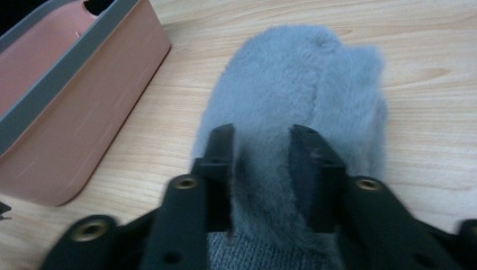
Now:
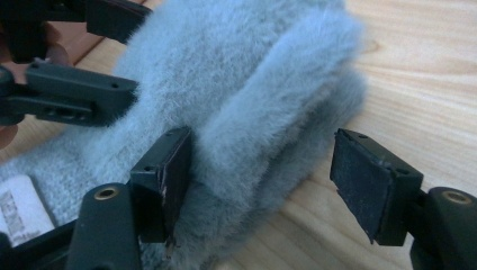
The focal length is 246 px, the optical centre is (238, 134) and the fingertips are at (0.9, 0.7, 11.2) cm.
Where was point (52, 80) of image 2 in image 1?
[218, 167]
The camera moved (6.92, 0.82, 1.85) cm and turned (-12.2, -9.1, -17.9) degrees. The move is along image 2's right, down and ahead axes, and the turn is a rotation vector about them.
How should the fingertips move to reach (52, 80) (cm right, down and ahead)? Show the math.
Match in image 1: (218, 167)
Lens distortion: small
Without the rotation = (218, 167) rotated by (12.2, 9.1, 17.9) degrees = (256, 113)
Shift in x = 256 - 52 = 204 px
Pixels from centre = 256 - 238 = 18 px
Depth = (focal length · move right - pixels from centre · move ahead) / shift = (246 · 6.92 - 18 · 1.85) / 204 = (1702.32 - 33.3) / 204 = 1669.02 / 204 = 8.2 cm
Right of the camera = (x - centre x) · depth / focal length = (52 - 238) · 8.2 / 246 = -6.2 cm
Down from the camera = (y - centre y) · depth / focal length = (80 - 134) · 8.2 / 246 = -1.8 cm
From the fingertips = (right, down, depth) - fingertips = (-6.2, -1.8, 8.2) - (0.9, 0.7, 11.2) = (-7.1, -2.5, -3.0) cm
Between the fingers? no
